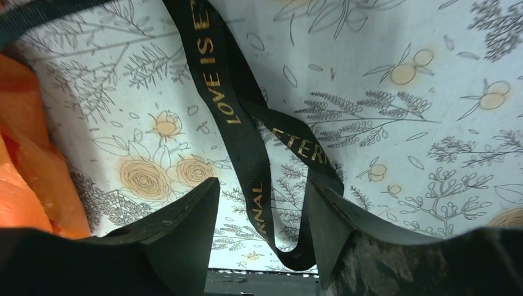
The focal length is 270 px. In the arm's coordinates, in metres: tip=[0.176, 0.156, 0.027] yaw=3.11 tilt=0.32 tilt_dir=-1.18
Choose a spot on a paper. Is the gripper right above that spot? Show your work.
Paper: pixel (391, 71)
Going straight down, the gripper lands at: (268, 159)
Error right in the image ≈ 0.061 m
Error up in the image ≈ 0.057 m
Image right, in the arm's axes = (cos(yaw), sin(yaw)) = (cos(3.11), sin(3.11)) = (-1.000, 0.032)
Image up, in the arm's axes = (-sin(yaw), cos(yaw)) = (-0.032, -1.000)
Move = error right × image right + error up × image up = 0.061 × (-1.000, 0.032) + 0.057 × (-0.032, -1.000) = (-0.063, -0.055) m
Goal = tip + move = (0.176, 0.156) + (-0.063, -0.055) = (0.113, 0.101) m
Distance to move = √((-0.063)² + (-0.055)²) = 0.084 m
Lined up (within 0.02 m)? 0.084 ≥ 0.02, so no
